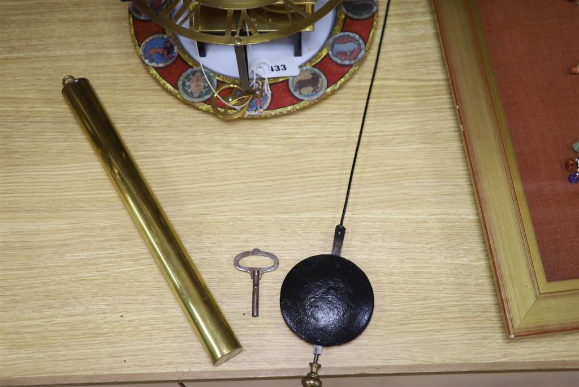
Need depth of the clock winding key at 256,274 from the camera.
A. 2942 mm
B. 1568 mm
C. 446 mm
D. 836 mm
D

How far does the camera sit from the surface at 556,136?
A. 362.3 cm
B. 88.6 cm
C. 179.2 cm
B

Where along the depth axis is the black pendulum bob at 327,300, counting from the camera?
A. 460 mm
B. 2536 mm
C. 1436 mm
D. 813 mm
D

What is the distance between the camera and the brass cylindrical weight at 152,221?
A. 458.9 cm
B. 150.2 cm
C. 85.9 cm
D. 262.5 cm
C

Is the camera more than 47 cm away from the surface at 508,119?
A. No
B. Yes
B

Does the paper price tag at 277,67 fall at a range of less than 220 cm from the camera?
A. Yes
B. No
A

